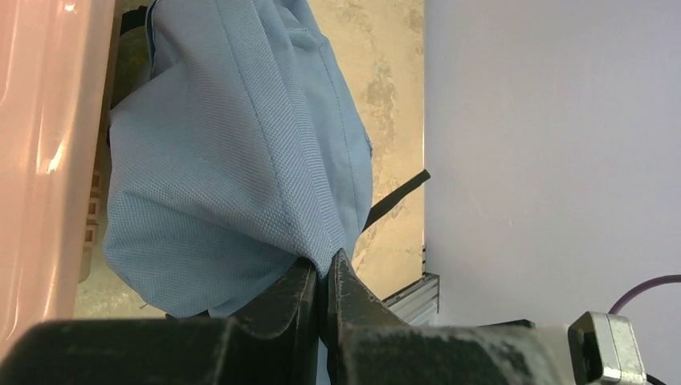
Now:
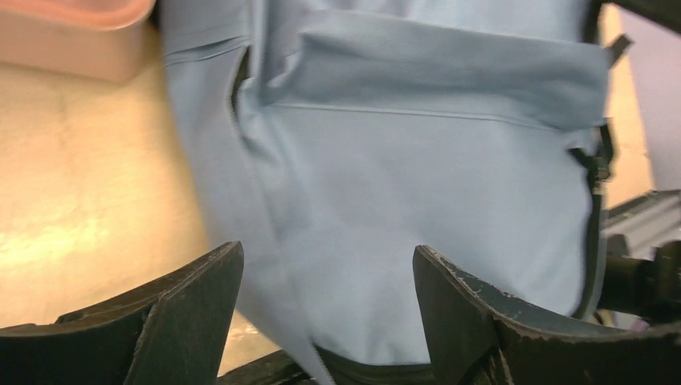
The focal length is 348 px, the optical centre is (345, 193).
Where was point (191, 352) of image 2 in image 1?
on the gripper
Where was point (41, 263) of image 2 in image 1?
out of view
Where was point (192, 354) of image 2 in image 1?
on the gripper
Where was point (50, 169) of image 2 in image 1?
out of view
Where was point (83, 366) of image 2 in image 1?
on the gripper
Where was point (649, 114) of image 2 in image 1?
[434, 225]
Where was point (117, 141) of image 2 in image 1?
out of view
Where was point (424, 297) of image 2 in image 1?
on the gripper
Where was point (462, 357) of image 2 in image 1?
on the gripper
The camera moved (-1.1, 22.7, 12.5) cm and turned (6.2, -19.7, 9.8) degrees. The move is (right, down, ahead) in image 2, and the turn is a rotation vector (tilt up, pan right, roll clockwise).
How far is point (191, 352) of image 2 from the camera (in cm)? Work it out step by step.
Match in image 1: it moves with the camera, so can't triangulate
Depth: about 9.9 cm
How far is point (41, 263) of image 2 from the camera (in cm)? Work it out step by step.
Match in image 1: out of view, so can't triangulate
Depth: about 21.1 cm
